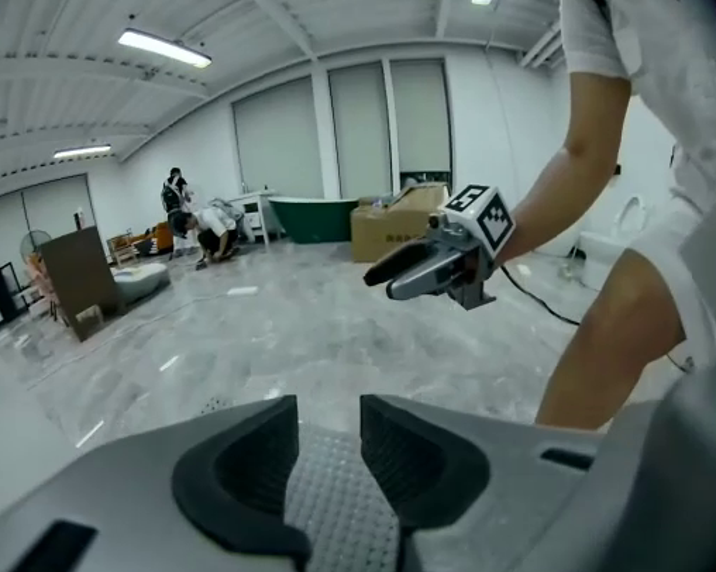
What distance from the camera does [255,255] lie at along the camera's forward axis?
2.44 metres

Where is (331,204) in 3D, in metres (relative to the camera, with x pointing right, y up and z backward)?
(-0.305, 1.002, -2.527)

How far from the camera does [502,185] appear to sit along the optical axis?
2.62 metres

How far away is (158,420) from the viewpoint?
1.528ft

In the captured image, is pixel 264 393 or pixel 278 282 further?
pixel 278 282

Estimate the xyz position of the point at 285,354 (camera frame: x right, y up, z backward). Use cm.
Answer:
(-30.3, -29.1, -83.8)

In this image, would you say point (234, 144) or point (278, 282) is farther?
point (234, 144)

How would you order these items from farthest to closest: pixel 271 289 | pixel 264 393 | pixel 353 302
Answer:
1. pixel 271 289
2. pixel 353 302
3. pixel 264 393

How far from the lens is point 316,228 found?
2.70 metres

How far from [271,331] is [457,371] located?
84.5 centimetres

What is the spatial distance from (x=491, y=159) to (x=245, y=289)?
3.40 m

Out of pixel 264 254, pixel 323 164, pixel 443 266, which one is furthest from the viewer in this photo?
pixel 323 164

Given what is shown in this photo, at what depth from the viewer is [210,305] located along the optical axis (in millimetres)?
1260

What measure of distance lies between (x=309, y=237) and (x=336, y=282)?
1.47 metres

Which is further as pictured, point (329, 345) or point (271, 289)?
point (271, 289)

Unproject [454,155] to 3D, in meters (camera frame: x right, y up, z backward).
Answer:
(1.365, 1.788, -2.635)

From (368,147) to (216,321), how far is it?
10.171 ft

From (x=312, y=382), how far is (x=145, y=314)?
4.847 ft

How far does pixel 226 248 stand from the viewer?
2.33 metres

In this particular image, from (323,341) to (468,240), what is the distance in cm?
79.3

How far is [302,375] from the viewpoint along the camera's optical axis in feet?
2.41

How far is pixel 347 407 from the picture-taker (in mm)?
613

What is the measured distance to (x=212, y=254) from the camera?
87.56 inches
